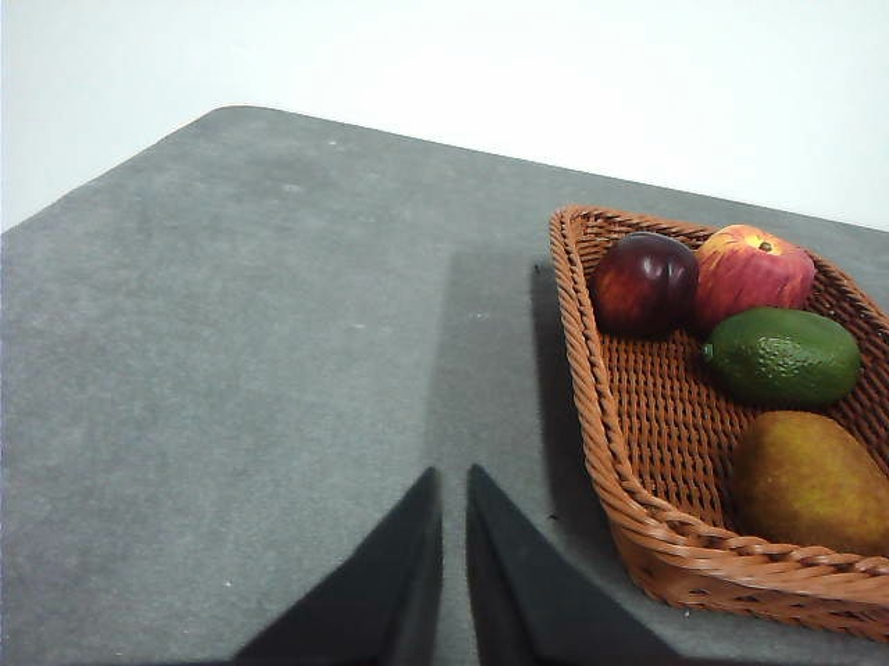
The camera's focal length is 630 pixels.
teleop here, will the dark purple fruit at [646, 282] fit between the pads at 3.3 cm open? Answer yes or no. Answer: no
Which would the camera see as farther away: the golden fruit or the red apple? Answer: The red apple, I'd say.
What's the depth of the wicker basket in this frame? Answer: 24.4 cm or so.
